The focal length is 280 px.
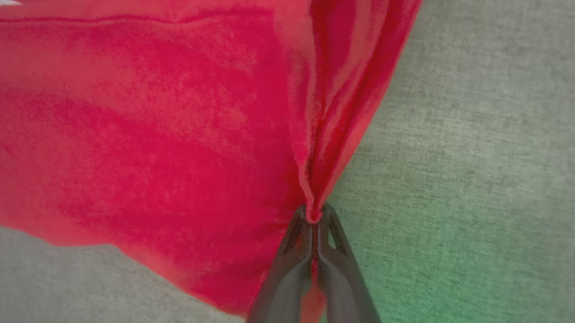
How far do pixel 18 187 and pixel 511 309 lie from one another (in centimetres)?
20.0

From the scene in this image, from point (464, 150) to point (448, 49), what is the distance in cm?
3.5

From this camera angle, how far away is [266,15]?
3.71 inches

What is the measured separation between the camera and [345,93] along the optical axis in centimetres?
9.0

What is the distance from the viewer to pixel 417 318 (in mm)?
91

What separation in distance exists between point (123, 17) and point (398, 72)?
10.4 cm

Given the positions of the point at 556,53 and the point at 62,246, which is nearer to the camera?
the point at 556,53

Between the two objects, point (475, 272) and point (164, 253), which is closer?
point (475, 272)

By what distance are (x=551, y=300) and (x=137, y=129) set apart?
0.161 metres

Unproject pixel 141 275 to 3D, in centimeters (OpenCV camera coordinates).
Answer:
(-5.8, 4.6, 11.4)

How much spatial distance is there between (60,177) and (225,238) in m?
0.077

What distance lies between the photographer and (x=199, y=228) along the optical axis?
105mm

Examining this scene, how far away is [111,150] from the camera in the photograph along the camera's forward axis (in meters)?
0.114

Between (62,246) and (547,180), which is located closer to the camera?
(547,180)

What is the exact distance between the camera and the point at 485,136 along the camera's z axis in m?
0.086

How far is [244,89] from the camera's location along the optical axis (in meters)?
0.100

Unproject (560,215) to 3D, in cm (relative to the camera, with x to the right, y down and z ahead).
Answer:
(9.0, 1.8, 8.1)

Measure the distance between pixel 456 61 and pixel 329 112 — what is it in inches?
1.84

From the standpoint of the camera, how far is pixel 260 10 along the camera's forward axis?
95 millimetres

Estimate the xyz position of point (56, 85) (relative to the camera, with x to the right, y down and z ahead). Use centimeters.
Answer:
(-9.4, -3.1, 11.7)

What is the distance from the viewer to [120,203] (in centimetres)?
11.4
